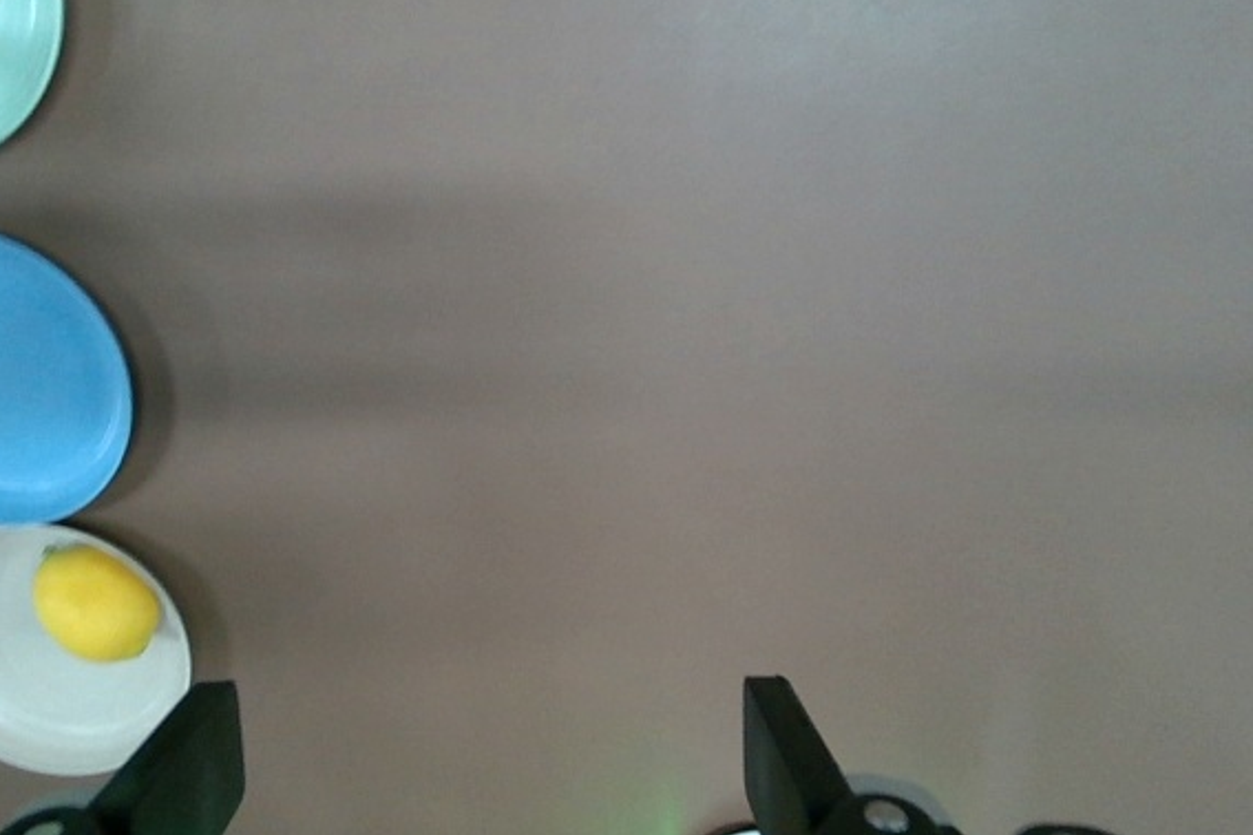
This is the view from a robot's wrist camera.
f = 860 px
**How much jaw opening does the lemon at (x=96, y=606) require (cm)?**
7.9 cm

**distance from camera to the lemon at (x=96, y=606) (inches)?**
21.0 in

